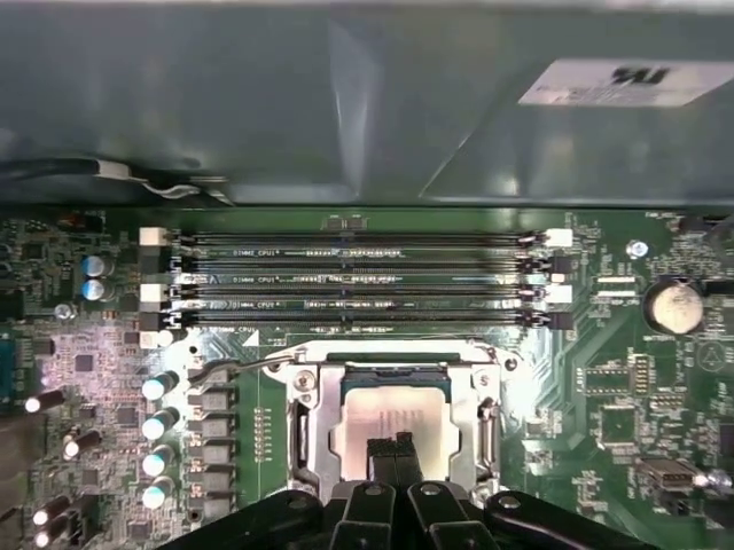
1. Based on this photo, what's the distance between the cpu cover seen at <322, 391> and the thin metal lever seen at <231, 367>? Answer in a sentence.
The cpu cover seen at <322, 391> and the thin metal lever seen at <231, 367> sit about 3.7 cm from each other.
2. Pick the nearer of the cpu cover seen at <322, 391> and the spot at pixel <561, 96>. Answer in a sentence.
From the camera's viewpoint, the closer of the cpu cover seen at <322, 391> and the spot at pixel <561, 96> is the spot at pixel <561, 96>.
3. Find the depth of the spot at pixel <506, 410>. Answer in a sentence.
Relative to the camera, the spot at pixel <506, 410> sits at a depth of 18.2 cm.
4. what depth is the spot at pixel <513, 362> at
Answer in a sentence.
The z-distance from the camera to the spot at pixel <513, 362> is 18.2 cm.
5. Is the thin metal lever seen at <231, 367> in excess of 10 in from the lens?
Nope.
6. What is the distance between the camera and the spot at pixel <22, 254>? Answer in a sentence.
Seen from the camera, the spot at pixel <22, 254> lies at a depth of 17.7 cm.
